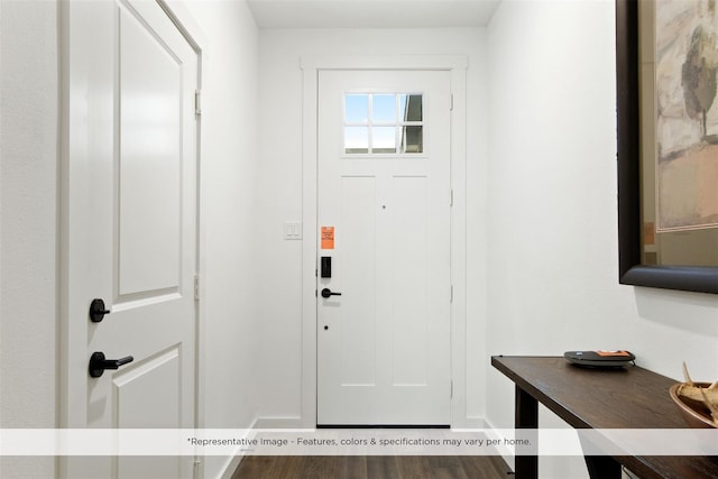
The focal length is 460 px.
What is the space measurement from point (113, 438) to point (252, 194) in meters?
1.89

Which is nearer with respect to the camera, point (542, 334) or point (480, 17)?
point (542, 334)

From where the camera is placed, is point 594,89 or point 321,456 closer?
point 594,89

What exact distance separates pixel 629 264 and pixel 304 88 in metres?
2.39

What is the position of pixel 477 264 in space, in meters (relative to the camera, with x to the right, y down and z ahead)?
(0.80, 0.17, 3.10)

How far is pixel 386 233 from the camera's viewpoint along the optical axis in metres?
3.13

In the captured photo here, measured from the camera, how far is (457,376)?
309 centimetres

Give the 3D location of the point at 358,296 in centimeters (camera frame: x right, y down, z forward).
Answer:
(0, 39, 313)

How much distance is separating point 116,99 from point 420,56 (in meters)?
2.28

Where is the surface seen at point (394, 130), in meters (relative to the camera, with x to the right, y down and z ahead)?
(0.25, -0.76, 3.18)

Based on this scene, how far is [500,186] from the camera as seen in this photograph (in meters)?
2.80

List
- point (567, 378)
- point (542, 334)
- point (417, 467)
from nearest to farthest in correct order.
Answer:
point (567, 378)
point (542, 334)
point (417, 467)

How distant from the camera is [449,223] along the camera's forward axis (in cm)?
312

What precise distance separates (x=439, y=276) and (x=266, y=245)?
3.93ft

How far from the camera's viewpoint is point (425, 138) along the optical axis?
3146mm

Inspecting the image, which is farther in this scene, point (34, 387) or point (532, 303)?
point (532, 303)

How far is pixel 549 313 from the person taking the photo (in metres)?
2.06

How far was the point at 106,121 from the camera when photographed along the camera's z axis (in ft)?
4.15

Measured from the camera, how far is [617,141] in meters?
1.46

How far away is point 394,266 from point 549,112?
1.44 metres

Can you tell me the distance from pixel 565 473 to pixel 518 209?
127 centimetres

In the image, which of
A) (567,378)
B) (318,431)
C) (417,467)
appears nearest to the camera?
(567,378)

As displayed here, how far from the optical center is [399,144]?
10.4 ft
